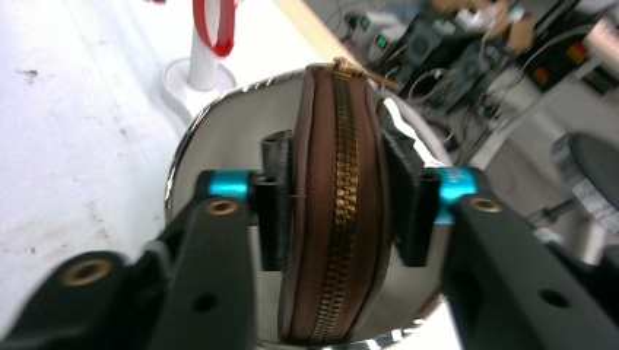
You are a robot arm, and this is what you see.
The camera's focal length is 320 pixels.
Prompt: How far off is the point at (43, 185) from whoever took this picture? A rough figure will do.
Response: Around 0.18 meters

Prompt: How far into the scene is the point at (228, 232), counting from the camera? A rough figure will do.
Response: Around 0.06 meters

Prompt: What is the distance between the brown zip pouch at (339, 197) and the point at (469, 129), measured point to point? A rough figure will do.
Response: Around 1.74 meters

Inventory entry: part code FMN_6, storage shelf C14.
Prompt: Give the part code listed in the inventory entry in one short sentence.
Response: The part code is FMN_6.

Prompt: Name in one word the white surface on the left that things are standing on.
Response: Table

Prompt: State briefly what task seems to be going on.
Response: Handling a zipped pouch

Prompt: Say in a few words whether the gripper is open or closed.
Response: Closed around an object

